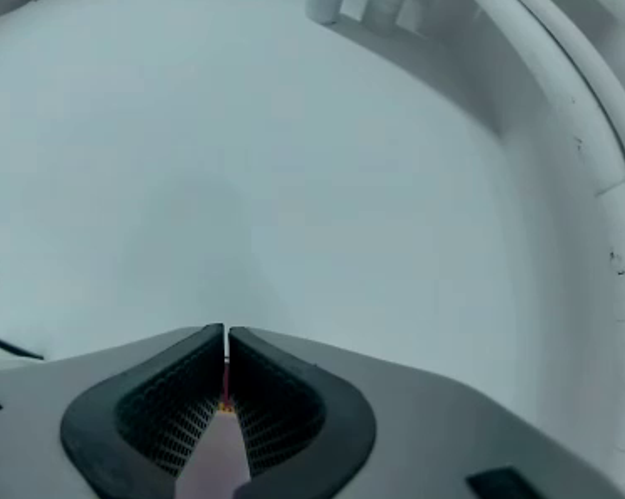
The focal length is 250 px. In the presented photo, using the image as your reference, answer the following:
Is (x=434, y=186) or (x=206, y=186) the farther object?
(x=434, y=186)

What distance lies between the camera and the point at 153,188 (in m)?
0.409

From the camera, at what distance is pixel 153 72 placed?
1.519 feet

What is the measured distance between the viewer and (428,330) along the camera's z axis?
494 millimetres

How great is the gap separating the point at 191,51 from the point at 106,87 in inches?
10.42

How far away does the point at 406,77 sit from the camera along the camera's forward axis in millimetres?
651

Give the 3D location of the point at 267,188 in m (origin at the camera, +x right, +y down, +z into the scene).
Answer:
(-0.082, -0.115, 0.469)

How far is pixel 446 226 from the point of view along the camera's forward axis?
0.553m

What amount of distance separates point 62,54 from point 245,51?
0.652 meters

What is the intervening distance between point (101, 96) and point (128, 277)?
0.490m

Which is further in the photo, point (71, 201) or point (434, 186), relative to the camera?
point (434, 186)

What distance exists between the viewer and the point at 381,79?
624 mm

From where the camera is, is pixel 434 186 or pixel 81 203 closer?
pixel 81 203

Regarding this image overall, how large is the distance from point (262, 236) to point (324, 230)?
0.115 meters

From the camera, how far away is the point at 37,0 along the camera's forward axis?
0.401 metres

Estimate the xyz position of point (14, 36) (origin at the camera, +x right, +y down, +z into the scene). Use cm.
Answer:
(-125.3, -92.9, 34.1)

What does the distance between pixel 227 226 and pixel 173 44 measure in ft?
1.948

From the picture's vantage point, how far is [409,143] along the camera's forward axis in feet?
1.917

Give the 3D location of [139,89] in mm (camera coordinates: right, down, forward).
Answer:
(-406, -394, 443)

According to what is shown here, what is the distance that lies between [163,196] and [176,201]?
1.18 inches

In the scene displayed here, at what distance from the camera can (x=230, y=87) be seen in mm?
504
